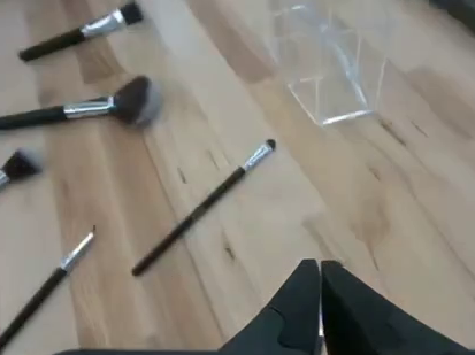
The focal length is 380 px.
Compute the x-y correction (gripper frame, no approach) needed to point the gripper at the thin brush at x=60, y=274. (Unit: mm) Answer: 155 mm to the left and 68 mm down.
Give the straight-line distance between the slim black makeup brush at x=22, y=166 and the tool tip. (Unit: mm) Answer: Distance is 280 mm.
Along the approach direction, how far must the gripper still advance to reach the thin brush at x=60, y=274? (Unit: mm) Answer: Approx. 116 mm.
